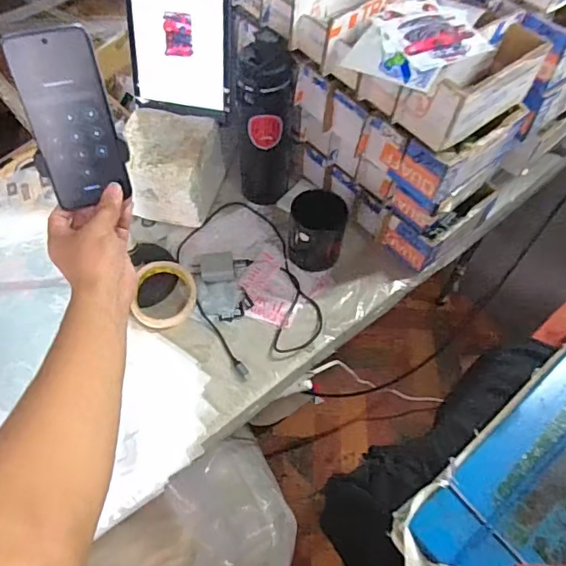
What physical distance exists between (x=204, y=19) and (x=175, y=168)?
0.714 feet

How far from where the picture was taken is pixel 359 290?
2.519 ft

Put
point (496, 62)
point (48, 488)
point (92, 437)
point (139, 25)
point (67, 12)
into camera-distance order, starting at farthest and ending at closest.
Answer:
point (67, 12) → point (139, 25) → point (496, 62) → point (92, 437) → point (48, 488)

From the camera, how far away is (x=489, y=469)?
0.46 meters

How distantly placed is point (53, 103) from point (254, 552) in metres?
0.81

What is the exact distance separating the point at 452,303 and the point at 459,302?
2.1cm

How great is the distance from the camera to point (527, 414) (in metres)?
0.48

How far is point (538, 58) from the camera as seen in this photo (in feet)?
1.84

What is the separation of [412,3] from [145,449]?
0.61 metres

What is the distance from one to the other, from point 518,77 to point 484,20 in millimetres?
81

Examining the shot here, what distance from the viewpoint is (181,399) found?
0.67m

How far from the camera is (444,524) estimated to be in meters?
0.43

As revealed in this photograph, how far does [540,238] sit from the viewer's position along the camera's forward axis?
1078 mm

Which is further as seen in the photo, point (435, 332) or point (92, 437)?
point (435, 332)

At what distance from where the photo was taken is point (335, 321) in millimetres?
742

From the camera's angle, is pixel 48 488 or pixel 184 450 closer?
pixel 48 488

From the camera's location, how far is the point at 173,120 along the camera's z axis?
2.600 ft

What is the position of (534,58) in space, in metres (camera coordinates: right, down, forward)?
(0.269, -0.240, 0.552)

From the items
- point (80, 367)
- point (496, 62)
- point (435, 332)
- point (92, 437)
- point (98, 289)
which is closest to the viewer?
point (92, 437)

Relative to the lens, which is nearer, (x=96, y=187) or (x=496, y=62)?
(x=96, y=187)

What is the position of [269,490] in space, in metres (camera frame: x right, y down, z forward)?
(-0.028, 0.429, 1.062)

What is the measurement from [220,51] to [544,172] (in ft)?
1.94

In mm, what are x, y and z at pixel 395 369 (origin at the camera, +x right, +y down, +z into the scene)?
(342, 265, 1575)
